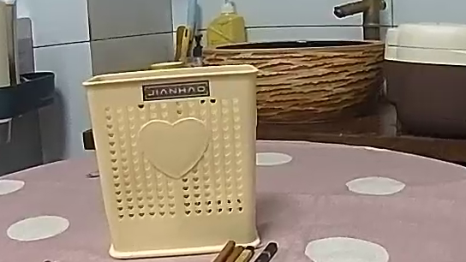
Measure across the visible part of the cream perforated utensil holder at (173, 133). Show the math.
Real size ≈ 12.9 cm
Edges: (99, 168), (254, 154)
Apparent size = sqrt((254 - 99)^2 + (168 - 154)^2) = 156 px
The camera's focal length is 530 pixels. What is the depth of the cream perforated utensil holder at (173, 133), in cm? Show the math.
Depth = focal length * real size / apparent size = 530 * 12.9 / 156 = 43.8 cm
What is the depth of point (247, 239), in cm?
45.8
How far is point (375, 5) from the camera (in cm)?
114.5
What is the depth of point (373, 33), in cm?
117.0
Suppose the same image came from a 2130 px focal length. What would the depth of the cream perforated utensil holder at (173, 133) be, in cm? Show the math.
Depth = focal length * real size / apparent size = 2130 * 12.9 / 156 = 176.1 cm
